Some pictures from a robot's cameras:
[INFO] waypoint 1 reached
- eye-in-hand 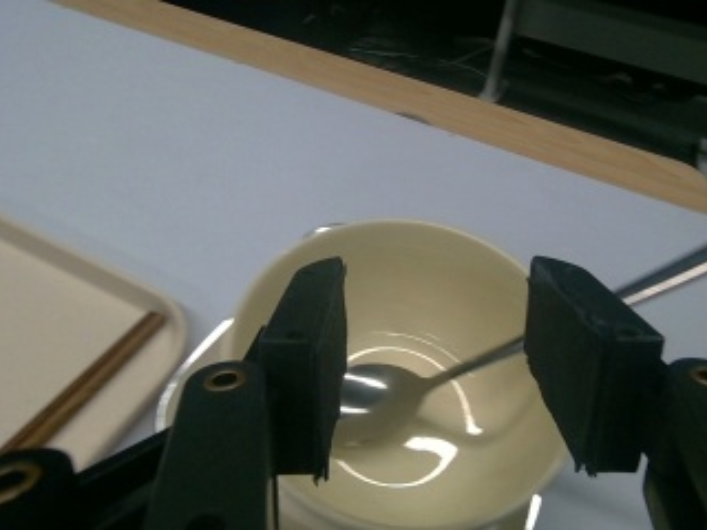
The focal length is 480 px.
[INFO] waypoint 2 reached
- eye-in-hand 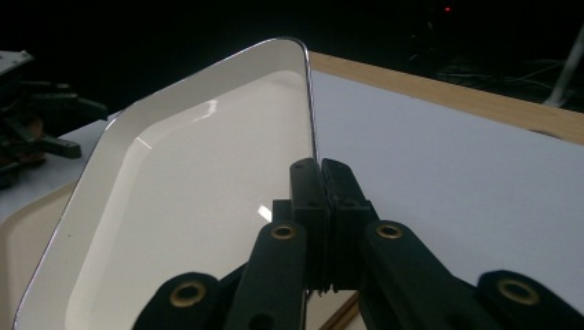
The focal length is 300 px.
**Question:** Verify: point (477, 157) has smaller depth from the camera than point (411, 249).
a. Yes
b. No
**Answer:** b. No

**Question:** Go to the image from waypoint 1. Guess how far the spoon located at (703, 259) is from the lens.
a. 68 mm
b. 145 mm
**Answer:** b. 145 mm

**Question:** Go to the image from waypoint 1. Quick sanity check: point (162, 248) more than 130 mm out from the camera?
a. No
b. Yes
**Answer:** b. Yes

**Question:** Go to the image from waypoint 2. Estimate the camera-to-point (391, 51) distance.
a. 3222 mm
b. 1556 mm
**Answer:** b. 1556 mm

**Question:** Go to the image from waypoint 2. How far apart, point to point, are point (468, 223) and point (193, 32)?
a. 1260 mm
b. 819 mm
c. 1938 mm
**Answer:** b. 819 mm

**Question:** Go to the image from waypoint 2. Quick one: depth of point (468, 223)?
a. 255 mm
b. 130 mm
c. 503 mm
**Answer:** a. 255 mm

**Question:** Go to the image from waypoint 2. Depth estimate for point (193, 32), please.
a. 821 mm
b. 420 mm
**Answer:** a. 821 mm

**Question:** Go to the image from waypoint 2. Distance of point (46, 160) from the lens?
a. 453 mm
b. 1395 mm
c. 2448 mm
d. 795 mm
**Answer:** a. 453 mm

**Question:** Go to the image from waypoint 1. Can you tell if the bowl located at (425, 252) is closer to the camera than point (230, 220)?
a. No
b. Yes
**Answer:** b. Yes

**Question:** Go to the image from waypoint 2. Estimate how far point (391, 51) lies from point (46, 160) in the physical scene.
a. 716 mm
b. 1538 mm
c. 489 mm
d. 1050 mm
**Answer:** b. 1538 mm

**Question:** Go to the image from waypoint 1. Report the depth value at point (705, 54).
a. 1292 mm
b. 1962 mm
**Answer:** a. 1292 mm

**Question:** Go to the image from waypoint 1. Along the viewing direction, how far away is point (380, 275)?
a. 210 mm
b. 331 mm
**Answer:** a. 210 mm

